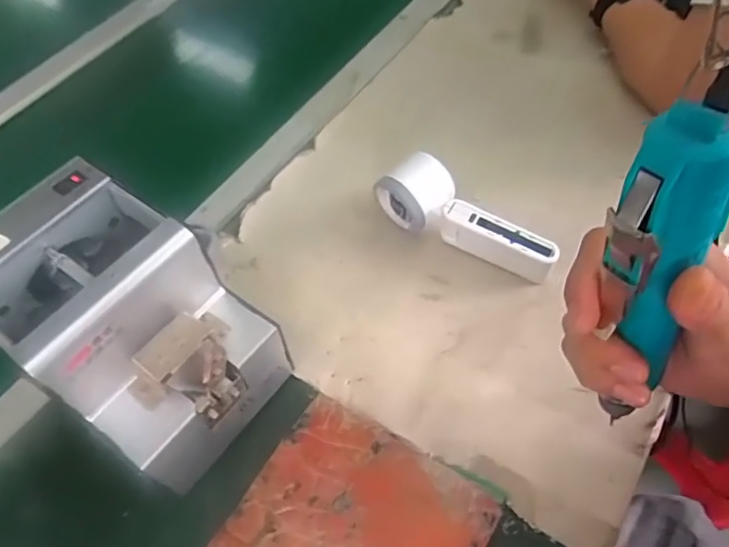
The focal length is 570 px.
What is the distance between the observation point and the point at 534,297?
1.561ft

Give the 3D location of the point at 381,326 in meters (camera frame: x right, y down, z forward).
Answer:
(0.014, 0.044, 0.475)

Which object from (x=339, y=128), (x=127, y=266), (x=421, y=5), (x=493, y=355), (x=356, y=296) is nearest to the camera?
(x=127, y=266)

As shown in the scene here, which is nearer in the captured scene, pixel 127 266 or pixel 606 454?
pixel 127 266

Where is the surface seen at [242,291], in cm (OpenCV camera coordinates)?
(-10.6, 1.6, 49.9)

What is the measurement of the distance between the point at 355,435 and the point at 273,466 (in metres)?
0.058

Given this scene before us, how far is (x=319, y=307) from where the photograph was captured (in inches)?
19.29

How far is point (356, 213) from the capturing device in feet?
1.781

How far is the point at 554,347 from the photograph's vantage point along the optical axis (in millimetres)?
455

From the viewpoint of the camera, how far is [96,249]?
0.415 metres

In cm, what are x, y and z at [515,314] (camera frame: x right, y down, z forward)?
(12.4, 3.4, 46.8)

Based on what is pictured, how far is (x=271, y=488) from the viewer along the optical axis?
1.211 feet

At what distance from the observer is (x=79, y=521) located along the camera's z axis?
0.398 meters

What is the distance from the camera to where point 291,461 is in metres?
0.378

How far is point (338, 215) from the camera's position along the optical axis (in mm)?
543

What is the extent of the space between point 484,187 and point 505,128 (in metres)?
0.071

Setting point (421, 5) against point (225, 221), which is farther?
point (421, 5)

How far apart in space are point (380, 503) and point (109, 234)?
0.870 ft

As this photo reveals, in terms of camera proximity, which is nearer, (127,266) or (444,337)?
(127,266)

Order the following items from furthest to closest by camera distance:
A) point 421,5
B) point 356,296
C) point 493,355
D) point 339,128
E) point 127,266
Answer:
point 421,5 > point 339,128 > point 356,296 > point 493,355 > point 127,266

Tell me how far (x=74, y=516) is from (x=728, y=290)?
0.426 m

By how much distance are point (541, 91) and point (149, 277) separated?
45.3cm

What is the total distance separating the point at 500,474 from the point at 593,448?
0.071m
